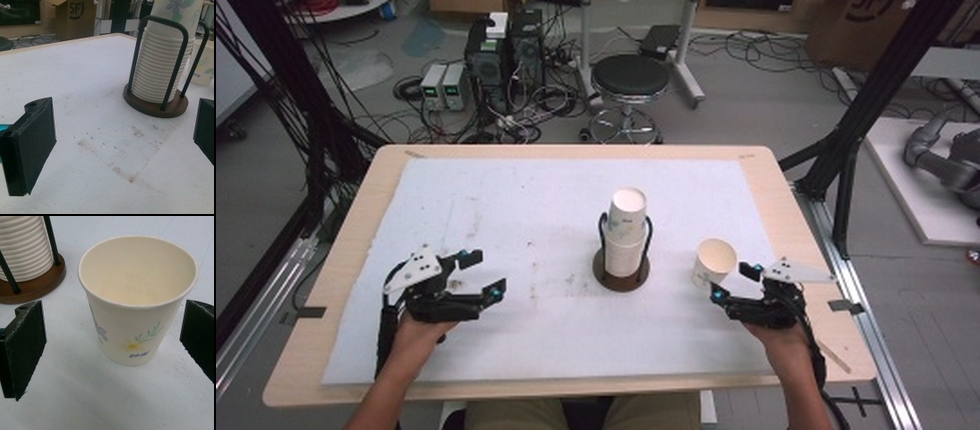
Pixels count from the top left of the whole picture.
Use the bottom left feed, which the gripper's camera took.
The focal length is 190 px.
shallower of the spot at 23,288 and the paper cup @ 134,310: the paper cup @ 134,310
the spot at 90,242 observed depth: 12 inches
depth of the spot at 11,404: 6 inches
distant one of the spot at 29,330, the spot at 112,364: the spot at 112,364
